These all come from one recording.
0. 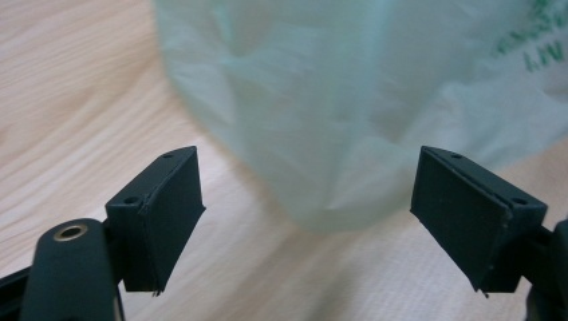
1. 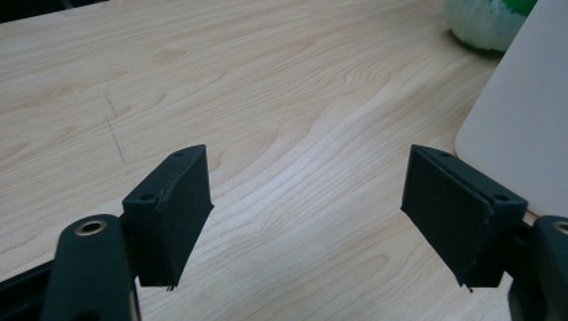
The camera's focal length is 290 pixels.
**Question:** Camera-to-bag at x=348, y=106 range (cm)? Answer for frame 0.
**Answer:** Estimated at 17.8 cm.

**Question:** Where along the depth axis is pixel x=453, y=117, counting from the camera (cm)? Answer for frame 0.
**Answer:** Around 18.0 cm.

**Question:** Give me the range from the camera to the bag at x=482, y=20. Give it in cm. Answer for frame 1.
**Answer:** I'd estimate 29.9 cm.

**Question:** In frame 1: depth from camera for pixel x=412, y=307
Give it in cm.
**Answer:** About 16.3 cm from the camera.

